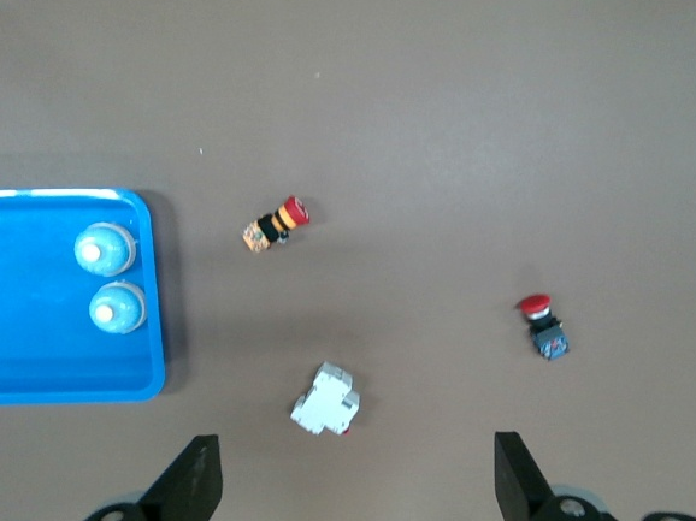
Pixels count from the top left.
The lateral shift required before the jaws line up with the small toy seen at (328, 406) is 6.0 centimeters to the left.
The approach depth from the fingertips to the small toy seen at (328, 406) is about 40.1 centimeters.
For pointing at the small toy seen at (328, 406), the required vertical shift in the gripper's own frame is down.
